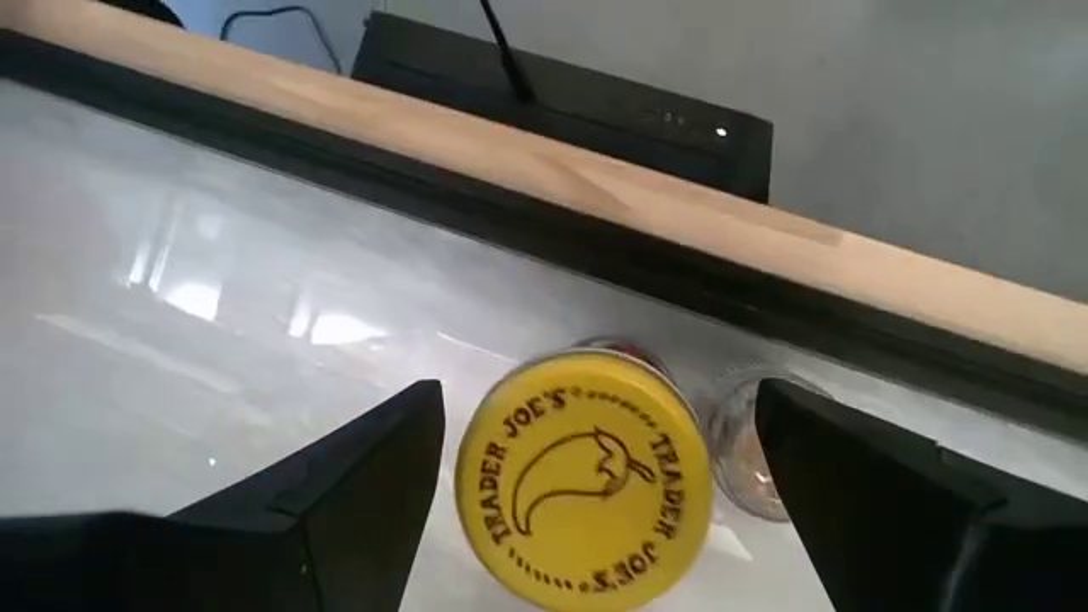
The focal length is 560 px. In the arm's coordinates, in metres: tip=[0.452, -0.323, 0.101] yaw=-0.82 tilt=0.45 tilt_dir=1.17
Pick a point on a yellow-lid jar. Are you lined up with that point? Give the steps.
Yellow-lid jar: pixel (585, 463)
Going straight down, the gripper lands at: (605, 400)
Gap right in the image: about -0.002 m
Gap up in the image: about -0.011 m
Image right, in the arm's axes = (cos(yaw), sin(yaw)) = (cos(-0.82), sin(-0.82)) = (0.682, -0.731)
Image up, in the arm's axes = (-sin(yaw), cos(yaw)) = (0.731, 0.682)
Move = gap right * image right + gap up * image up = -0.002 * (0.682, -0.731) + (-0.011) * (0.731, 0.682) = (-0.009, -0.006) m
Target = tip + move = (0.452, -0.323) + (-0.009, -0.006) = (0.443, -0.329) m
Distance to move = sqrt((-0.009)^2 + (-0.006)^2) = 0.011 m
Lined up (within 0.02 m)? 0.011 < 0.02, so yes
